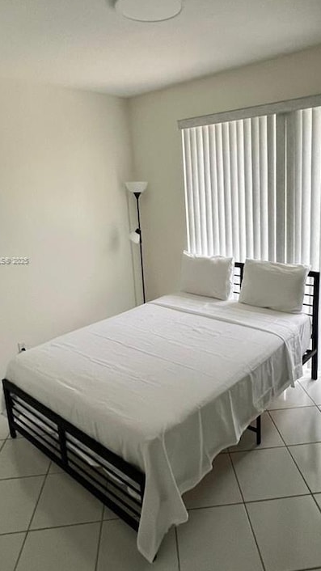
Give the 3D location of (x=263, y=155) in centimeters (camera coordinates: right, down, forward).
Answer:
(90, -113, 307)

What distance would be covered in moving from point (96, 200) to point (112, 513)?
109 inches

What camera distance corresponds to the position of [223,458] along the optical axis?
2.33m

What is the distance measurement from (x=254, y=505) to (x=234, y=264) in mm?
2008

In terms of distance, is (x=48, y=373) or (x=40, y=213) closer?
(x=48, y=373)

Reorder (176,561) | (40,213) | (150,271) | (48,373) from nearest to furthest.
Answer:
(176,561) < (48,373) < (40,213) < (150,271)

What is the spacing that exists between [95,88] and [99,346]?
8.16 feet

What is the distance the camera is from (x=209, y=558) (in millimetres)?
1737

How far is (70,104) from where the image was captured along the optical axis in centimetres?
343

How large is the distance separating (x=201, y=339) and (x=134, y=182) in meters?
2.11

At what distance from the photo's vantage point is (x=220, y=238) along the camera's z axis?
11.8ft

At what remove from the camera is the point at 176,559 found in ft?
5.74

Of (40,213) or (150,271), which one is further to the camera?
(150,271)

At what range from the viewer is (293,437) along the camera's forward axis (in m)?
2.45

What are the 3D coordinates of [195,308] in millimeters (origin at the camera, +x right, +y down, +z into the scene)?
(306, 185, 3165)

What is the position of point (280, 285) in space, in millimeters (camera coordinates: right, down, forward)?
(981, -13, 2940)

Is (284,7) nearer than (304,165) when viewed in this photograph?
Yes

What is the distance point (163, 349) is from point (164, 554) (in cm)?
107

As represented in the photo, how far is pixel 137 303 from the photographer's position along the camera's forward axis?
448 centimetres

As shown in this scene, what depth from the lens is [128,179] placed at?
4113 mm

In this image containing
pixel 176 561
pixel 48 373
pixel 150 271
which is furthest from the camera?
pixel 150 271

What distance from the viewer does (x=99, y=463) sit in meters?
1.94

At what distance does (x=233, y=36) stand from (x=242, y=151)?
40.4 inches
